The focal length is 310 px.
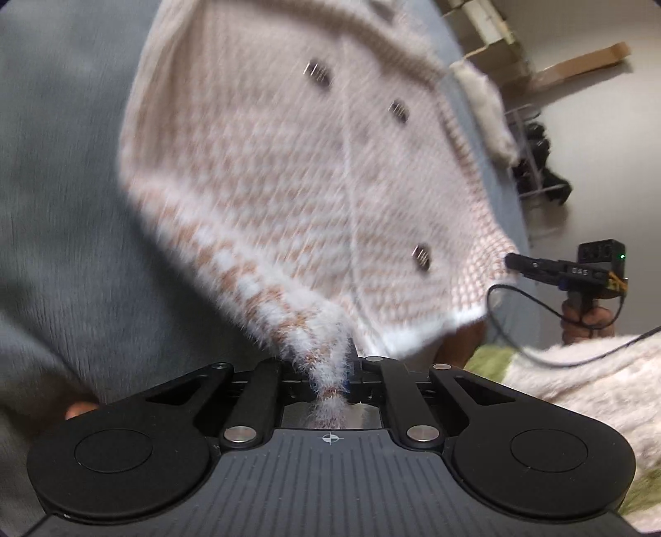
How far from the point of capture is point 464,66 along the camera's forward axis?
54.5 cm

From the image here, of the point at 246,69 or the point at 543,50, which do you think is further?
the point at 543,50

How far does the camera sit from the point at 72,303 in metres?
0.117

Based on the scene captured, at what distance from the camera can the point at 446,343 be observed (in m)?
0.376

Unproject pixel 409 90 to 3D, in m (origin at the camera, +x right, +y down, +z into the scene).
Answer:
(0.107, -0.249, 0.364)

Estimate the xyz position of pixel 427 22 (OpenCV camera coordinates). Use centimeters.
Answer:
(24.5, -63.4, 57.1)

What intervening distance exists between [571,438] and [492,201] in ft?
1.926

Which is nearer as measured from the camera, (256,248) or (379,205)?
(256,248)

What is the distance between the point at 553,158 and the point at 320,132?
1.736m

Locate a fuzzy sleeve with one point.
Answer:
[578, 372]

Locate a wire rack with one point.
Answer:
[533,165]

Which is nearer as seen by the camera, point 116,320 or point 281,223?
point 116,320

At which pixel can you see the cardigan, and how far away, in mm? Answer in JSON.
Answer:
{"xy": [289, 186], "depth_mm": 208}

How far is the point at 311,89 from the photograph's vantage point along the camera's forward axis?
23.4 centimetres

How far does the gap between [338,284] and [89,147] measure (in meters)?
0.192

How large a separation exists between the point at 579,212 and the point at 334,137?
175.1cm

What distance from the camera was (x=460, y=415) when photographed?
0.068 meters

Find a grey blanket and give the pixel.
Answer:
(62,207)

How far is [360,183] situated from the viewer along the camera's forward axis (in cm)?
25.5

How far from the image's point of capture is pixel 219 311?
0.174m

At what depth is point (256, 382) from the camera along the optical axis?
0.276 feet
